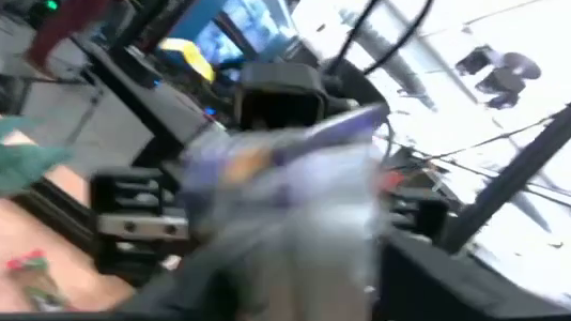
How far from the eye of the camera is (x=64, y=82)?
10.429 feet

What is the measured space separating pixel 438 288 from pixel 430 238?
0.440ft

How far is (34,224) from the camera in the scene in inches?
18.59

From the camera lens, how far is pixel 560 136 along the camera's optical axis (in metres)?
0.56

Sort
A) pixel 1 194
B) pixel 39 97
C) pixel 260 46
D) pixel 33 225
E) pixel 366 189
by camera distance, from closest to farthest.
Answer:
pixel 366 189, pixel 1 194, pixel 33 225, pixel 260 46, pixel 39 97

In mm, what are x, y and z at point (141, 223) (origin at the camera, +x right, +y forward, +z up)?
(-74, 174, -32)

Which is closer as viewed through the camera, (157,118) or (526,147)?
(526,147)

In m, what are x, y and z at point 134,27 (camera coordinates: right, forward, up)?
(-0.440, 0.998, 0.386)

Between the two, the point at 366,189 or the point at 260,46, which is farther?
the point at 260,46

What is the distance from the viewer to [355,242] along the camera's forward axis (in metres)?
0.08

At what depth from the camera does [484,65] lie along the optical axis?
3.49 m

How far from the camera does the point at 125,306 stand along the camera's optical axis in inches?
2.27

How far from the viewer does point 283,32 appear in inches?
56.30

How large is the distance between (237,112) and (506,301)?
15.0cm

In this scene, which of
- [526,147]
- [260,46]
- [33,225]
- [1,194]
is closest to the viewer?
[1,194]

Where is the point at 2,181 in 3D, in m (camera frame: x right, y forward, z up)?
(-0.223, 0.261, -0.016)

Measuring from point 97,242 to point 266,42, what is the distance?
1.29 m

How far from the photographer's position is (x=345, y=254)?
0.260ft

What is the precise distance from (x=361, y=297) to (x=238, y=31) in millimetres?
1174

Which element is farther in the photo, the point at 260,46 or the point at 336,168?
the point at 260,46

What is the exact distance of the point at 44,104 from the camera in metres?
2.61

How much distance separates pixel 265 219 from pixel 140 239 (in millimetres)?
120

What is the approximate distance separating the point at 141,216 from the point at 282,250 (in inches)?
4.80
